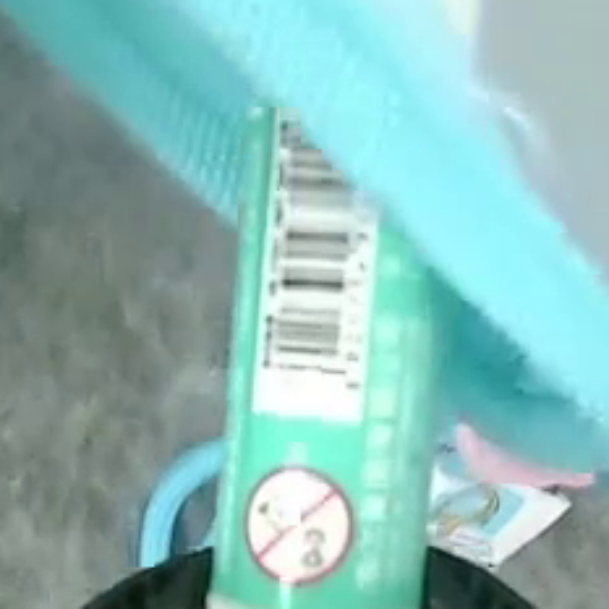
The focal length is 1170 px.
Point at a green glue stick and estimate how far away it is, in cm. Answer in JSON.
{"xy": [320, 555], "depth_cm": 11.7}
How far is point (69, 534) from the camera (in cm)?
23.2
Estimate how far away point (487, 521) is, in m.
0.228
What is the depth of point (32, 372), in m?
0.219
